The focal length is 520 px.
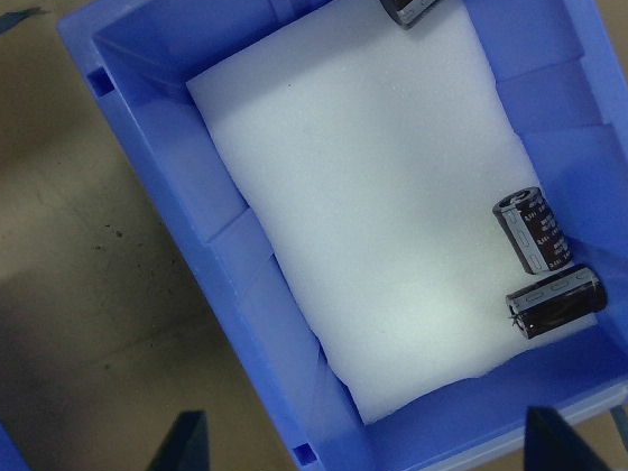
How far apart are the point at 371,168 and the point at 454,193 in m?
0.055

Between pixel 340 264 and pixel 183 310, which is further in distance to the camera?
pixel 183 310

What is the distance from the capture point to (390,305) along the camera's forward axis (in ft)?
1.123

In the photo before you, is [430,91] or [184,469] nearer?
[184,469]

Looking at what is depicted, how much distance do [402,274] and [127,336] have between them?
205 millimetres

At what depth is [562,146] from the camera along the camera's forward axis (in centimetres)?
27.3

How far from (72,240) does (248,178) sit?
0.465 feet

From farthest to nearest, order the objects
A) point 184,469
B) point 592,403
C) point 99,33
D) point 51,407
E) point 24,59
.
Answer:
1. point 51,407
2. point 24,59
3. point 592,403
4. point 99,33
5. point 184,469

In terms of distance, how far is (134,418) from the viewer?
396mm

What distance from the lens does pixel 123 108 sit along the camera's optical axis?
22.2 centimetres

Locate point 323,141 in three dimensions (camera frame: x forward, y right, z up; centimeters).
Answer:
(32.5, 0.6, 5.9)

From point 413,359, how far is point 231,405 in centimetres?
14.2

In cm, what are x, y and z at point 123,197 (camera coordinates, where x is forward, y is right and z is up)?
(36.5, -13.2, 2.6)

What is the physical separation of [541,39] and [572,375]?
0.202m

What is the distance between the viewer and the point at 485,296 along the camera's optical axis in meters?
0.338

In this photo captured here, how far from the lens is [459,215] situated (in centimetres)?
32.9

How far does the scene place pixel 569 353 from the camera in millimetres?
331

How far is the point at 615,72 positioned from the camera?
218mm

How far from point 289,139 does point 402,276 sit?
11.4cm

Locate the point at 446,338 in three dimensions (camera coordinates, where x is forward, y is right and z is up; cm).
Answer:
(34.4, 8.9, -6.9)

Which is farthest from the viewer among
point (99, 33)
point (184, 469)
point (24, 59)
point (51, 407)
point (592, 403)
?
point (51, 407)

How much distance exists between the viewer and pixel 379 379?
350mm
